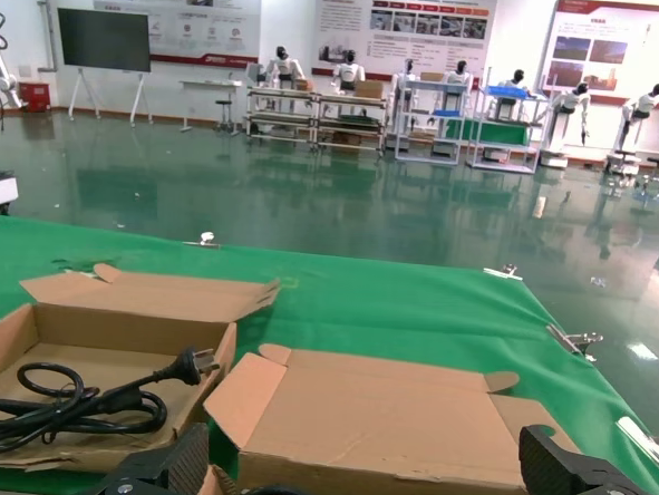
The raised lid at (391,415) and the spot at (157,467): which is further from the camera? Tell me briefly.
That would be the raised lid at (391,415).
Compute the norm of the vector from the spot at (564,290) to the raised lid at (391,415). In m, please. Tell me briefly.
It comes to 2.64 meters.
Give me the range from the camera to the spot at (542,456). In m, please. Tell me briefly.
Maybe 0.12 meters.
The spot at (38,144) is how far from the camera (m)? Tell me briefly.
Looks like 4.76 meters.
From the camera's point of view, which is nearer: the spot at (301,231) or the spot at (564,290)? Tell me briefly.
The spot at (564,290), by the look of it.
